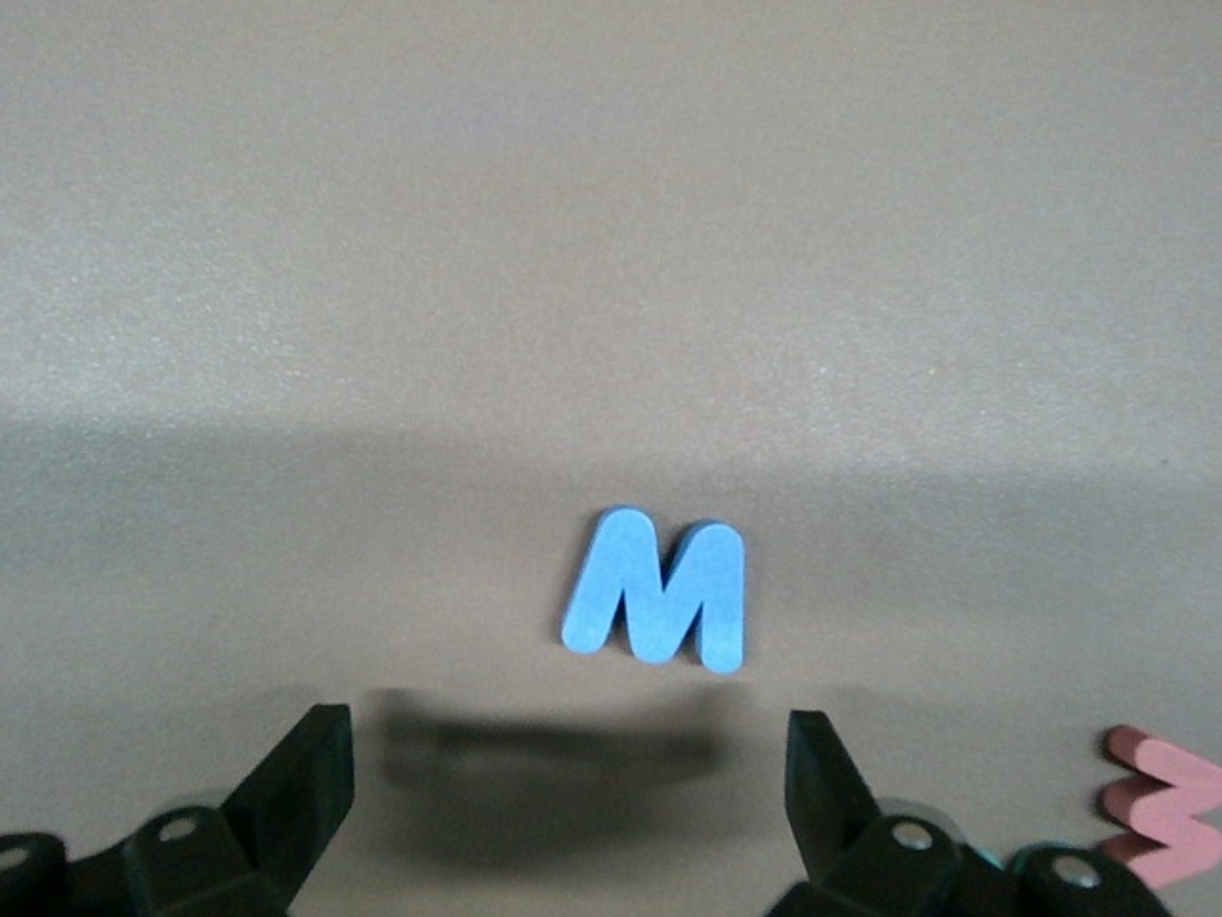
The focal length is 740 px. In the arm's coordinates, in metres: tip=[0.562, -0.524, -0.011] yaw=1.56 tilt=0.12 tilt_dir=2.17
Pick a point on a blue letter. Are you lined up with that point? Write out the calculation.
Blue letter: at (701, 591)
Spot straight below the gripper: (570, 746)
Offset right in the picture ≈ 0.027 m
Offset up in the picture ≈ 0.036 m
Picture right, in the arm's axes = (cos(yaw), sin(yaw)) = (cos(1.56), sin(1.56)) = (0.011, 1.000)
Picture up, in the arm's axes = (-sin(yaw), cos(yaw)) = (-1.000, 0.011)
Move = offset right × picture right + offset up × picture up = 0.027 × (0.011, 1.000) + 0.036 × (-1.000, 0.011) = (-0.036, 0.027) m
New position = tip + move = (0.562, -0.524) + (-0.036, 0.027) = (0.526, -0.497) m
Distance to move = √((-0.036)² + 0.027²) = 0.045 m
Lined up (within 0.02 m)? 0.045 ≥ 0.02, so no
